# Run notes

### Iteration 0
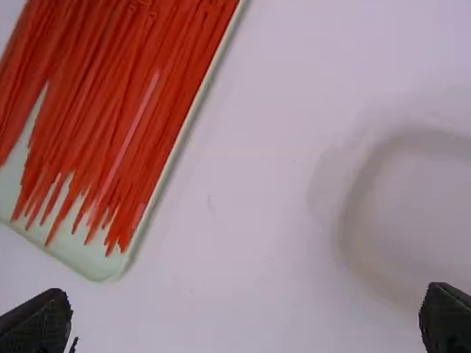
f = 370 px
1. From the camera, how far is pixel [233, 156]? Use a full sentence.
In this image, the depth of pixel [233, 156] is roughly 0.347 m.

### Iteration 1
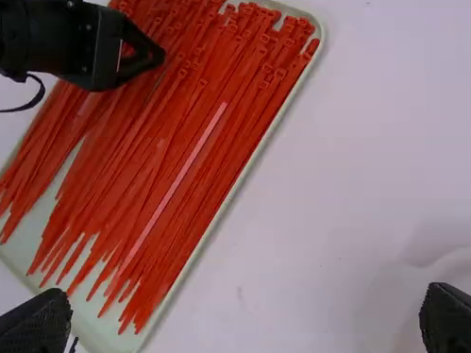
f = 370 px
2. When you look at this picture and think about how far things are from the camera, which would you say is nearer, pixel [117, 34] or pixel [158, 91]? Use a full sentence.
Pixel [117, 34] and pixel [158, 91] differ in depth, and the closer of them is pixel [117, 34].

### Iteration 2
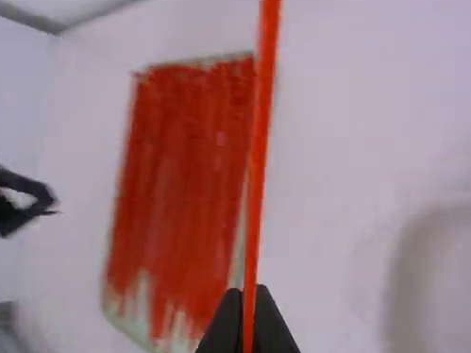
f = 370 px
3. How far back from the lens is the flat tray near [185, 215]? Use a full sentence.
From the lens, the flat tray near [185, 215] is about 0.452 m away.
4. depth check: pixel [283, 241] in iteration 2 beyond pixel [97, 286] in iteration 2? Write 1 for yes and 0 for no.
0
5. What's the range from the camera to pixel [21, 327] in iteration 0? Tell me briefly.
The depth at pixel [21, 327] in iteration 0 is 0.077 m.
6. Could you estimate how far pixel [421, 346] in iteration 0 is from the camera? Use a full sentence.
Pixel [421, 346] in iteration 0 has a depth from the camera of 0.282 m.
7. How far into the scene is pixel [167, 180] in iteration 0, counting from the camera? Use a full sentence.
The photo places pixel [167, 180] in iteration 0 at a depth of 0.364 m.
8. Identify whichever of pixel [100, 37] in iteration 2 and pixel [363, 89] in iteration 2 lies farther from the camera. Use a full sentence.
Of pixel [100, 37] in iteration 2 and pixel [363, 89] in iteration 2, the camera is farther from pixel [100, 37] in iteration 2.
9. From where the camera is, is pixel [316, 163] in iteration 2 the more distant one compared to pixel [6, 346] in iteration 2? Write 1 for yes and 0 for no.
0
